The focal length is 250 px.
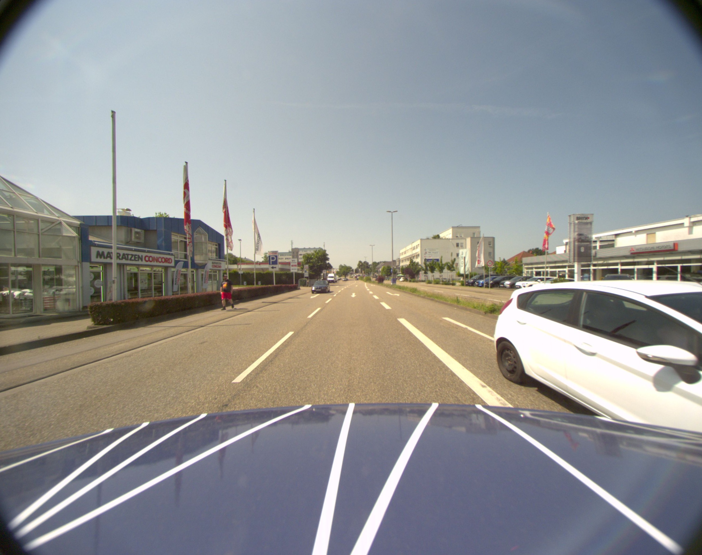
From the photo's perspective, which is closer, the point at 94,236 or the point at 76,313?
the point at 76,313

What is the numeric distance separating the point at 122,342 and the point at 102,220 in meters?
16.7

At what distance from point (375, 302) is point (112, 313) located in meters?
12.5

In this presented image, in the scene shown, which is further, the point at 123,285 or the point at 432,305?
the point at 123,285

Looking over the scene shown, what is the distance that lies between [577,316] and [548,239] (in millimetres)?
23824

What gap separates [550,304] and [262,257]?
20028mm

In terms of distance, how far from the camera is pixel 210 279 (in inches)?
1099

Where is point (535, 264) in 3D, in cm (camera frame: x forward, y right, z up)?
(3532, 2630, 224)

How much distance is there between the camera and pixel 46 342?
6913 millimetres

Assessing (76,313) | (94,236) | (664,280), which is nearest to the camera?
(76,313)

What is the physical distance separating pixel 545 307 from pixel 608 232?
129 ft

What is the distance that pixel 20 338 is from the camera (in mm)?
7620

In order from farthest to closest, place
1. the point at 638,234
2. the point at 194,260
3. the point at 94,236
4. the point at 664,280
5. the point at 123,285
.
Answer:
the point at 638,234
the point at 664,280
the point at 194,260
the point at 94,236
the point at 123,285

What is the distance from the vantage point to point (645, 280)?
25.7 metres

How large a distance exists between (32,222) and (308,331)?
559 inches

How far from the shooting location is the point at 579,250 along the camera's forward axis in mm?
19091

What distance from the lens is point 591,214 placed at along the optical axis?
62.2 feet

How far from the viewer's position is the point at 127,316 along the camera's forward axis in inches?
325

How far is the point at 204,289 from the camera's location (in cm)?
2582

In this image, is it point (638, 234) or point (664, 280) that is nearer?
point (664, 280)

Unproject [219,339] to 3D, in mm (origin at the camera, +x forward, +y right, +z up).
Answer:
(7149, -3862, -1703)

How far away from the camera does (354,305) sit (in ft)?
47.9

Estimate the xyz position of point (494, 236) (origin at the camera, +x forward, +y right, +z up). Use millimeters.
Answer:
(79441, 45706, 14089)
